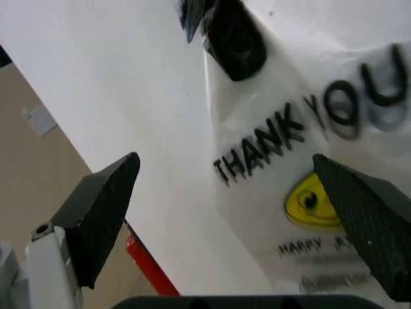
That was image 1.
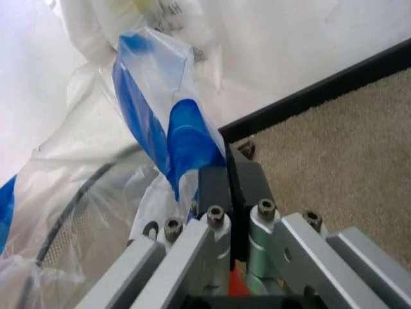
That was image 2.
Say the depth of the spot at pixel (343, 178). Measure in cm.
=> Roughly 40.0 cm.
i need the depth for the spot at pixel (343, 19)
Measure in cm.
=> 39.9 cm.
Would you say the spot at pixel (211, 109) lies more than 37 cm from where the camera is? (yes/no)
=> yes
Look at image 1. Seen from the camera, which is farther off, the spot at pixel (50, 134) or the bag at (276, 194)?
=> Looks like the spot at pixel (50, 134).
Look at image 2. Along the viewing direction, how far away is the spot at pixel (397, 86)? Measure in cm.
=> The camera is 43.9 cm from the spot at pixel (397, 86).
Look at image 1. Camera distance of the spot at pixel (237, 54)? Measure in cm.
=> The spot at pixel (237, 54) sits about 22.9 cm away.
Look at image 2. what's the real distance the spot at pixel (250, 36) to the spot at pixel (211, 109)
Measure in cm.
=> 15.8 cm
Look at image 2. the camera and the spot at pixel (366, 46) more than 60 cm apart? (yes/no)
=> no
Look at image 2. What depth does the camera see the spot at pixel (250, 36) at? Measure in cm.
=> Looks like 42.3 cm.
